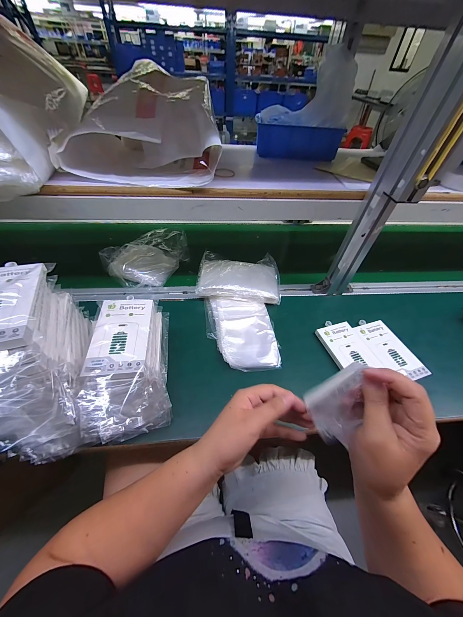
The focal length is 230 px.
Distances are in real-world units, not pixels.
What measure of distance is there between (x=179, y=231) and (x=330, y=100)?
0.437m

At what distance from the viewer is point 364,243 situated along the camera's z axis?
1.501ft

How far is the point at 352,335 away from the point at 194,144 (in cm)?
46.8

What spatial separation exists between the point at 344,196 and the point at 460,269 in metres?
0.686

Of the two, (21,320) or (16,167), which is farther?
(16,167)

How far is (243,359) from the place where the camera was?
1.404ft

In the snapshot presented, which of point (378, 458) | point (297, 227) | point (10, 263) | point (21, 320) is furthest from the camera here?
point (297, 227)

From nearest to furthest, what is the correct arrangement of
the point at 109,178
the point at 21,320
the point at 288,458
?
the point at 21,320 < the point at 109,178 < the point at 288,458

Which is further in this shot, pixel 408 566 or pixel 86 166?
pixel 86 166

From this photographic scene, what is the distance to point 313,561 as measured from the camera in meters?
0.217

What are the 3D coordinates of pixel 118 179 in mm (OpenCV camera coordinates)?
(-196, -224, 395)

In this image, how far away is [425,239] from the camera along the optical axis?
2.687ft

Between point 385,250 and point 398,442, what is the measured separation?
2.859ft

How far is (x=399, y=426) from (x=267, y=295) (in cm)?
34.5

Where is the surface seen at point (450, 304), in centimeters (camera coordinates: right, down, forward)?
(54.1, -1.1, 56.2)

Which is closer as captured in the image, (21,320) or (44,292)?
(21,320)

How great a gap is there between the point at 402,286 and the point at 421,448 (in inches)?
21.63

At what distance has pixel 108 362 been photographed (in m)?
0.301

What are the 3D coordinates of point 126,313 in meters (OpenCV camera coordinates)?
(-0.166, 0.008, 0.359)

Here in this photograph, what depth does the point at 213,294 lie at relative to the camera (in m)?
0.516

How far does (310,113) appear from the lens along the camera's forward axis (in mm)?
480

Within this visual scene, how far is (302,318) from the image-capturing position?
510mm

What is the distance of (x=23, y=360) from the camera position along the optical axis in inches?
8.82
